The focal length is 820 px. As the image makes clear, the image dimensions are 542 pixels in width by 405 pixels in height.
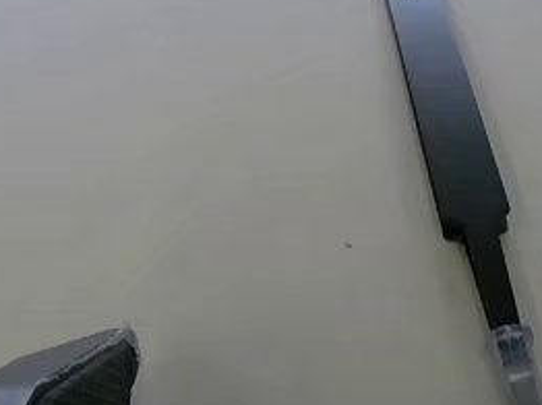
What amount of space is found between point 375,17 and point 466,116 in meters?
0.034

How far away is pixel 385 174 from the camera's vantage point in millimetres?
127

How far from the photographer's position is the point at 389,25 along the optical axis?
151 mm

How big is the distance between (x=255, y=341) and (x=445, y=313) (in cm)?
2.6

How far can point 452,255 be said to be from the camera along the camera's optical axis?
0.115m

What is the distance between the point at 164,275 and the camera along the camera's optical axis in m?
0.118

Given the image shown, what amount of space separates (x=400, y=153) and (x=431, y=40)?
26mm

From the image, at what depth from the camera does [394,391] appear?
102mm

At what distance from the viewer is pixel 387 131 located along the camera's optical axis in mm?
133

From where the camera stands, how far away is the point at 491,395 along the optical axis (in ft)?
0.327

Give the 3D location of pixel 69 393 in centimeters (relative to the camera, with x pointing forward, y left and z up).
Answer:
(7.7, 1.9, -1.8)

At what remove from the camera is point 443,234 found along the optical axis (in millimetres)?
116

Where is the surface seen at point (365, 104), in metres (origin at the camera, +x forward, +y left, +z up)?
(0.138, -0.016, 0.016)

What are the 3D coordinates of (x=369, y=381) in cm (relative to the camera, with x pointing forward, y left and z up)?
(10.3, -1.3, -2.3)

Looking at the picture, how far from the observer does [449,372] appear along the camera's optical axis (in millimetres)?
103
